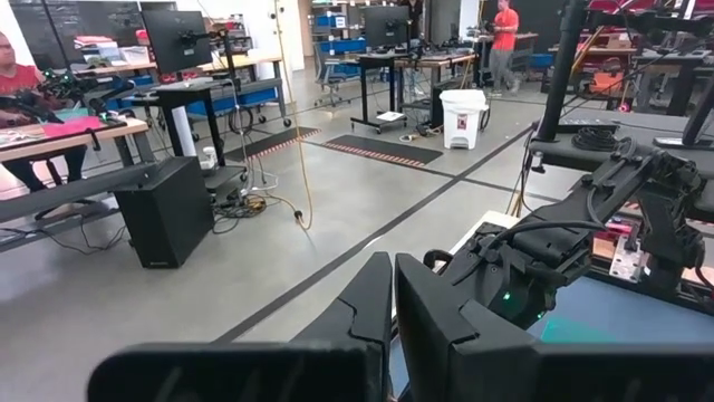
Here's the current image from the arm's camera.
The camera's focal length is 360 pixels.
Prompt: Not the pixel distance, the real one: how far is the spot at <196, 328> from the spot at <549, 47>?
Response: 6.83 metres

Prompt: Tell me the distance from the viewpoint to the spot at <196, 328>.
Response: 1.85 metres

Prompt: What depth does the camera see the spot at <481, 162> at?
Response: 3.72 metres

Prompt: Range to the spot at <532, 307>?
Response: 0.36 metres

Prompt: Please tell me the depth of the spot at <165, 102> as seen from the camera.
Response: 2.91 metres

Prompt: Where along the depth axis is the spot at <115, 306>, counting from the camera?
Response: 2.04 metres

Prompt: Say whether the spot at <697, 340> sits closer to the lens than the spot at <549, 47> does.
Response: Yes

